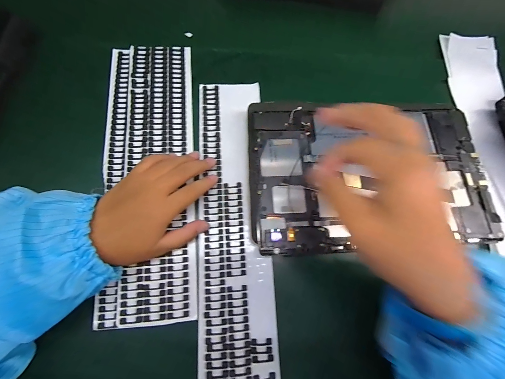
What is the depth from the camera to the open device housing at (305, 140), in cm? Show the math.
Edges: (249, 182), (484, 174)
Real size parallel to the image plane ≈ 24.0 cm
Size in the image = √((484 - 249)² + (182 - 174)²) = 235 px
Focal length ≈ 230 px
Depth = focal length · real size / size in the image = 230 · 24.0 / 235 = 23.5 cm
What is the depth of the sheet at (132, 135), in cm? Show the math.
Edges: (145, 46), (143, 327)
Real size parallel to the image plane ≈ 30.4 cm
Size in the image = √((145 - 143)² + (327 - 46)²) = 281 px
Depth = focal length · real size / size in the image = 230 · 30.4 / 281 = 24.9 cm
